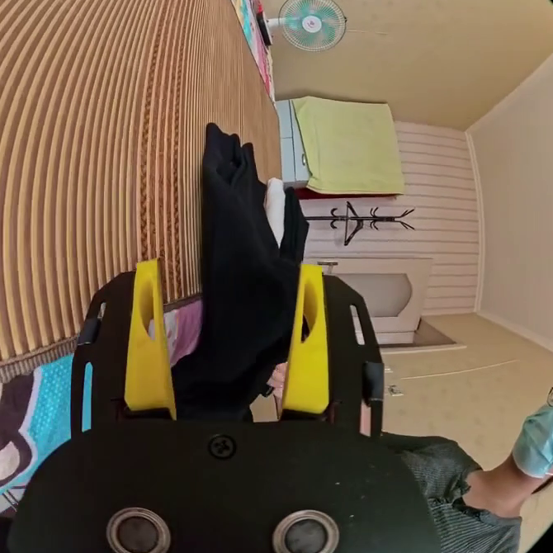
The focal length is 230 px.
[request] From the camera's point of view, is the surface at (102, 250) or the surface at (257, 73) farther away?
[reply] The surface at (257, 73).
[request] Is it the surface at (277, 148) or the surface at (134, 72) that's farther from the camera?
[reply] The surface at (277, 148).
[request] Which of the surface at (78, 271) and the surface at (440, 252) is at the front, depth-wise?
[reply] The surface at (78, 271).
[request] Work out how far the surface at (78, 271) is from the surface at (277, 148). [m] A rough figure will do.
[reply] 1.24 meters.
[request] At what distance from the camera does the surface at (169, 238) appear in m? A rough figure will do.
[reply] 0.26 meters.
[request] How far do you reckon the surface at (102, 250) is from the surface at (257, 73) in m? A rough figure will do.
[reply] 1.05 meters.
